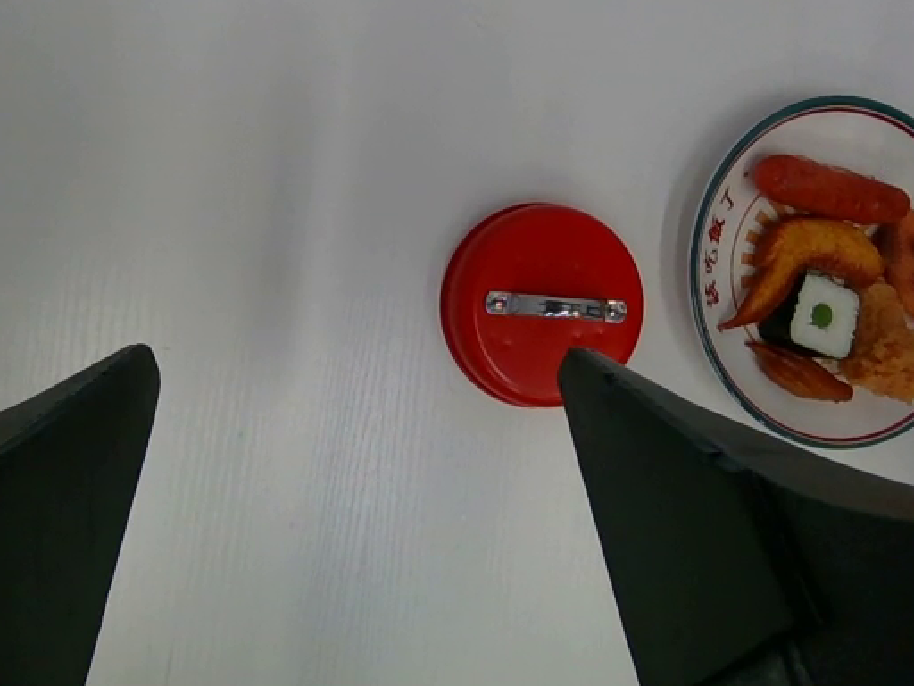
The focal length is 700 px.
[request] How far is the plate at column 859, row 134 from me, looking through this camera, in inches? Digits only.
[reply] 15.7
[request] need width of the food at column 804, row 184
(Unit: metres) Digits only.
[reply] 0.026
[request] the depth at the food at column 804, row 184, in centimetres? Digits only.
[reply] 37.3
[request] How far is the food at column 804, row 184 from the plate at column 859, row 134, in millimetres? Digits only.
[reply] 65
